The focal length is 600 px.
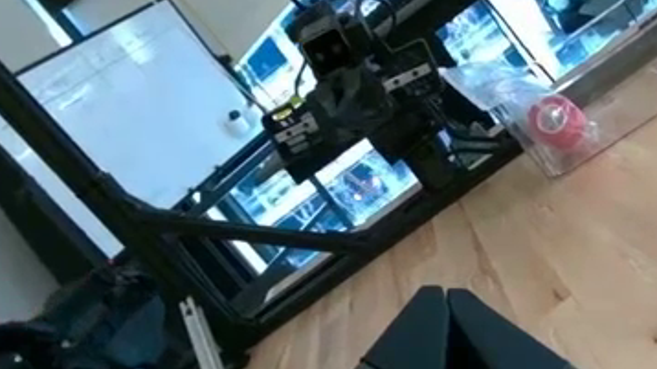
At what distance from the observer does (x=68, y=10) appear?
3537mm

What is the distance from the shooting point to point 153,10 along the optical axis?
3.325 m

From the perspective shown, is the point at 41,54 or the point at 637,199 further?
the point at 41,54

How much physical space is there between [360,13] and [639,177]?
0.322m

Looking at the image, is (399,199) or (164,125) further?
(164,125)

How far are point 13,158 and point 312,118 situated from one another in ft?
8.219

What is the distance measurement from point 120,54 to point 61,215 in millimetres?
902

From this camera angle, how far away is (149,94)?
3196 millimetres

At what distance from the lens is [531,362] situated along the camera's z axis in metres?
0.072

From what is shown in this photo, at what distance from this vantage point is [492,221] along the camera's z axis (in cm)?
61.6

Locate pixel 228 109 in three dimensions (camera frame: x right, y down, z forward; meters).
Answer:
(-0.545, -0.416, 3.417)

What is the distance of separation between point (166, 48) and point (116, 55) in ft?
0.868

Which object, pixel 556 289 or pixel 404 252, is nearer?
pixel 556 289

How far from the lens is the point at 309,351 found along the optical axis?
67.2 cm

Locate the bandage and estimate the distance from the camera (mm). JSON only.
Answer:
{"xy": [555, 120], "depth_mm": 581}

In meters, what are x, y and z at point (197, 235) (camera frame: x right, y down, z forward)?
(-0.169, 0.068, 0.800)

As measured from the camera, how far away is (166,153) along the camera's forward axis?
3.177 meters

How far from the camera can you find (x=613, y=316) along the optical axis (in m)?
0.363
